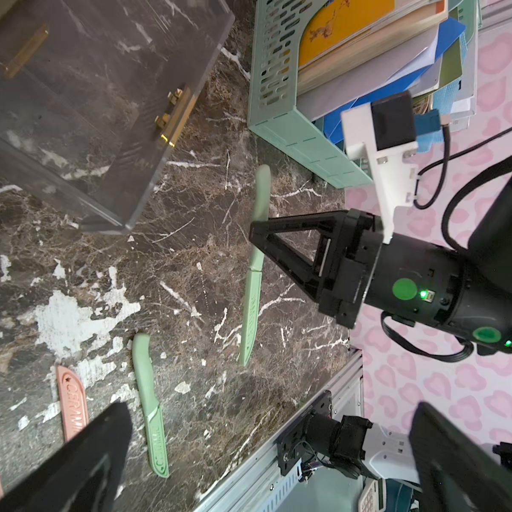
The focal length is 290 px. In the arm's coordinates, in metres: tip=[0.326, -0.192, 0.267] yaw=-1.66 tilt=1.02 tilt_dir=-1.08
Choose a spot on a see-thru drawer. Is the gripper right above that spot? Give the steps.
See-thru drawer: at (69, 110)
Spot straight below the gripper: (33, 323)
Gap right in the image: about 0.023 m
Gap up in the image: about 0.179 m
Image right, in the arm's axes = (cos(yaw), sin(yaw)) = (cos(-1.66), sin(-1.66)) = (-0.089, -0.996)
Image up, in the arm's axes = (-sin(yaw), cos(yaw)) = (0.996, -0.089)
Move = gap right * image right + gap up * image up = 0.023 * (-0.089, -0.996) + 0.179 * (0.996, -0.089) = (0.176, -0.039) m
New position = tip + move = (0.326, -0.192) + (0.176, -0.039) = (0.502, -0.231) m
Length of the move = sqrt(0.176^2 + (-0.039)^2) = 0.180 m
Lined up (within 0.02 m)? 0.180 >= 0.02, so no
